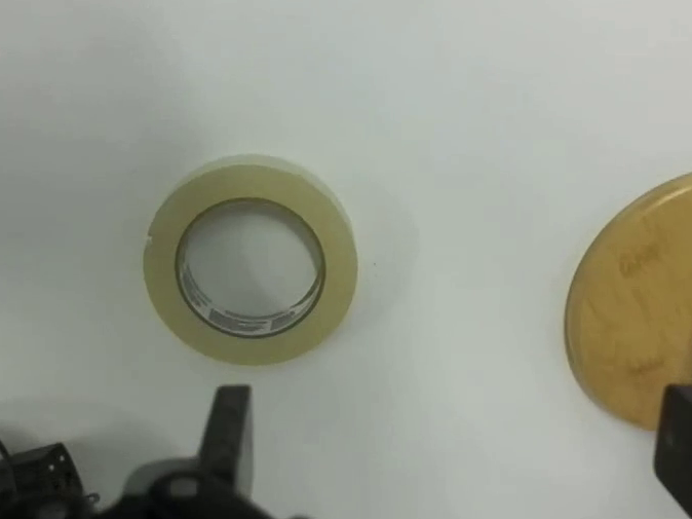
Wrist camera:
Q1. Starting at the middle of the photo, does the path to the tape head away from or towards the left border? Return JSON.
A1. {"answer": "towards"}

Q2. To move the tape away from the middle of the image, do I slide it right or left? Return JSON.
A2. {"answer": "left"}

